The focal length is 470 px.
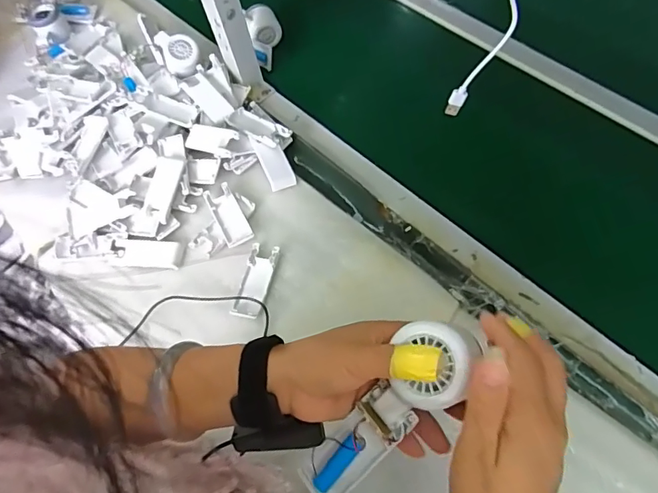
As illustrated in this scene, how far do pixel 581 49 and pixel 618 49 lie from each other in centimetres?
6.2

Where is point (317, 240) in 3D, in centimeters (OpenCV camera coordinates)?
(-1.5, -0.9, 65.5)

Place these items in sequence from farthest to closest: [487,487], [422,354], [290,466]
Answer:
[290,466]
[422,354]
[487,487]

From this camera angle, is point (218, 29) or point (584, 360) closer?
point (584, 360)

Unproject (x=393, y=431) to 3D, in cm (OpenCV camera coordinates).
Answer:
(4.6, 13.2, 33.8)

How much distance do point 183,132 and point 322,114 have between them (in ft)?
0.764

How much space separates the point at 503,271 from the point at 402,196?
175mm

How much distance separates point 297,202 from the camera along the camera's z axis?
0.683 m

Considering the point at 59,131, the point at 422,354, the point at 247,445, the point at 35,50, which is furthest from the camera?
the point at 35,50

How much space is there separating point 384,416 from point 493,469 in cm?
9.0

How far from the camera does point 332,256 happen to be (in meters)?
0.643

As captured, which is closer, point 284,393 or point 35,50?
point 284,393

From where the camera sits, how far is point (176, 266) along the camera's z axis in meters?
0.654

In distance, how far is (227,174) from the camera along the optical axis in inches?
28.31

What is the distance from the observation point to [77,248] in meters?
0.673

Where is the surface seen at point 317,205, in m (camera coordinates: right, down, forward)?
(-0.016, -0.059, 0.681)

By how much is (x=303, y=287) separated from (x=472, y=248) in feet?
0.772

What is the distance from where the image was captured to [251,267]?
645mm

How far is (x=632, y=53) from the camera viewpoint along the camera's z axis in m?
0.818

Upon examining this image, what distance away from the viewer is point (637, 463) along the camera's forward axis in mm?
503

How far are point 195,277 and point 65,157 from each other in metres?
0.291

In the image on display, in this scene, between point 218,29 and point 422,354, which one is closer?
point 422,354

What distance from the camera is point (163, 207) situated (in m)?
0.688
